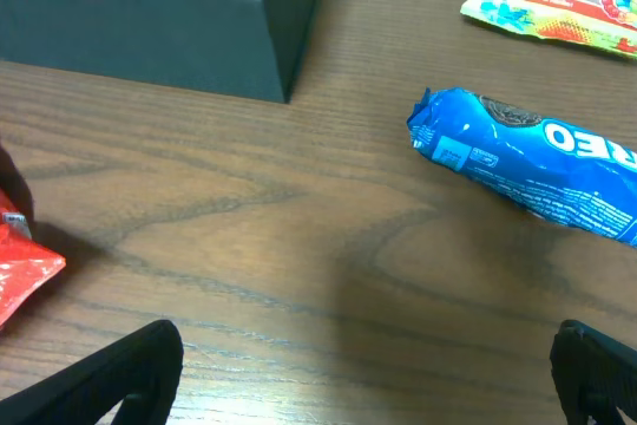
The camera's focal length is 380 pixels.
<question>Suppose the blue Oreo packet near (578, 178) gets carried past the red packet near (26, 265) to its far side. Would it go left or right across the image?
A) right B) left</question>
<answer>B</answer>
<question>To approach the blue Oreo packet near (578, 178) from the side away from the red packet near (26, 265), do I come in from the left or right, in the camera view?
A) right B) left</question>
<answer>A</answer>
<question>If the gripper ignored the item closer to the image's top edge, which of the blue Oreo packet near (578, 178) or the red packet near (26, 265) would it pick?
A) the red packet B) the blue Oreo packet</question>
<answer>A</answer>
